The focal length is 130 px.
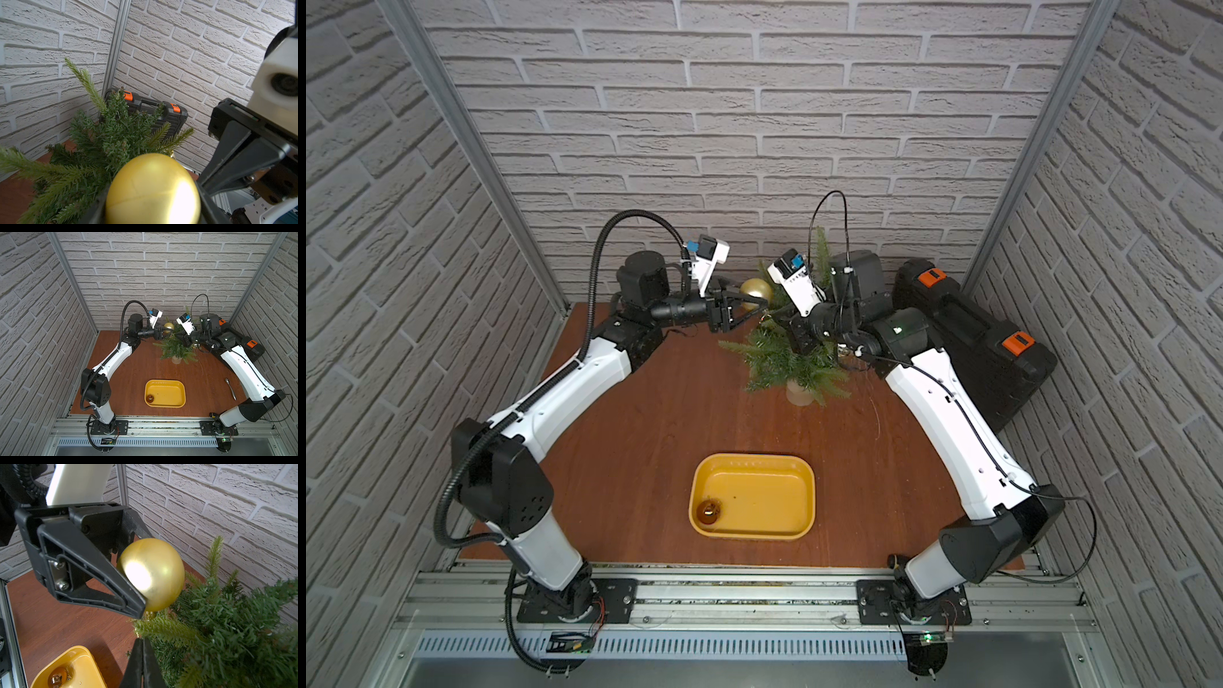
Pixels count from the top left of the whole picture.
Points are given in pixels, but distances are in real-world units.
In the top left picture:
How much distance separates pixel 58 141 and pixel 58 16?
443 mm

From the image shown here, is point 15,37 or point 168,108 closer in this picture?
point 15,37

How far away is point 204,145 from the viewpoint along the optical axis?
0.702m

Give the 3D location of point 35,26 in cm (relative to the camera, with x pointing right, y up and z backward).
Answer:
(-28.5, 20.0, -33.3)

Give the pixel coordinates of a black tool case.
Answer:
(150, 110)

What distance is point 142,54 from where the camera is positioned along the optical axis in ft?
2.132

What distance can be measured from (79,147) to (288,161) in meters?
0.273

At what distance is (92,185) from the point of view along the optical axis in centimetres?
16.9

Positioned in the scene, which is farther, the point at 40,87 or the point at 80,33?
the point at 80,33

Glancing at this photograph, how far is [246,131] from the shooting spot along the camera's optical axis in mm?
126

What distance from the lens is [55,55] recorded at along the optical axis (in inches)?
16.00

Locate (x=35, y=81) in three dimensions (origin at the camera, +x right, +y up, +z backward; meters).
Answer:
(-0.334, 0.084, -0.388)

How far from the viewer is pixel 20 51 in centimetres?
32.8

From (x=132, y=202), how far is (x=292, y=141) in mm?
154

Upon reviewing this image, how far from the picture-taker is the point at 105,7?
513 mm

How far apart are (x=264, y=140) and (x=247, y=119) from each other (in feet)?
0.090

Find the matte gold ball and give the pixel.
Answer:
(152, 190)

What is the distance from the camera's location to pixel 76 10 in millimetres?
413

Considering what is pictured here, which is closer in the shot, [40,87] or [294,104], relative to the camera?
[294,104]
